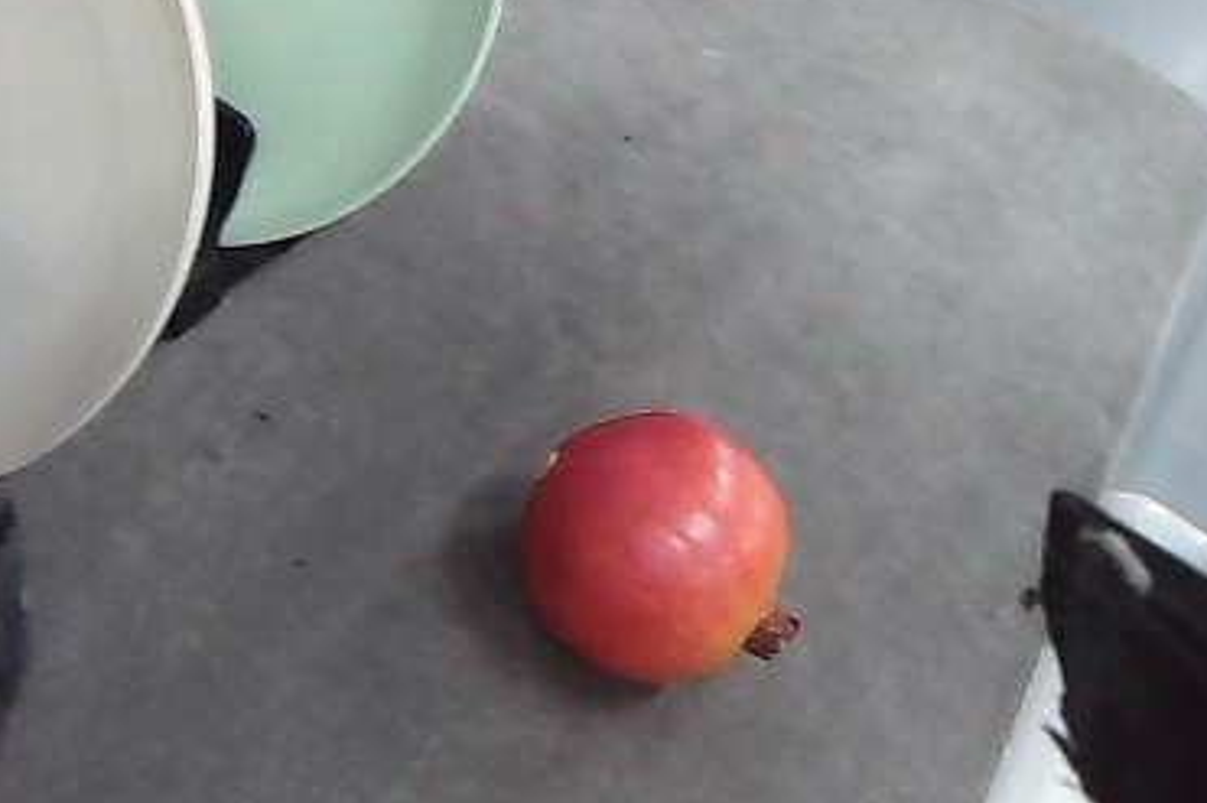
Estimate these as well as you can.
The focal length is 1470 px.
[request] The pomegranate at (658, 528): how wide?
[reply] Approximately 0.082 m
